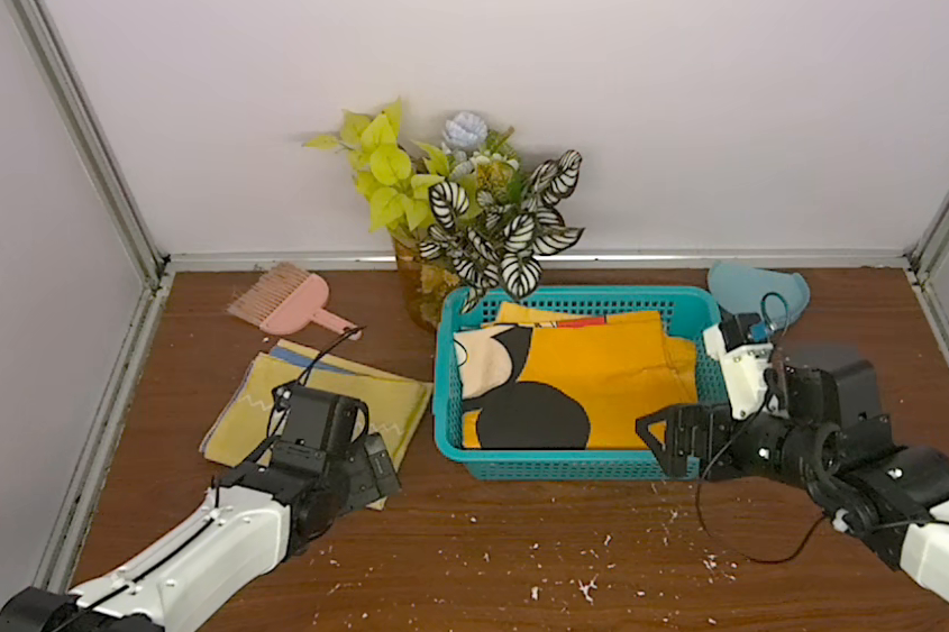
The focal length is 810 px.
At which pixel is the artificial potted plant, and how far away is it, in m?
(473, 212), 0.936 m
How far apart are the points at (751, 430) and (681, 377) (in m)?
0.291
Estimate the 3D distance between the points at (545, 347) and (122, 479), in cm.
55.3
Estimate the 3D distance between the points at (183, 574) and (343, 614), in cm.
40.9
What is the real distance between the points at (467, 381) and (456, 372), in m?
0.018
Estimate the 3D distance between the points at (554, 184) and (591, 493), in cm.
37.8
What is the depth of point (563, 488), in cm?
99.0
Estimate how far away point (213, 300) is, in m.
1.198
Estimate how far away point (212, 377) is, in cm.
110.6
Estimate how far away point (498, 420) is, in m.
0.978
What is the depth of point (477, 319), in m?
1.069
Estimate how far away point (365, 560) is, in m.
0.933
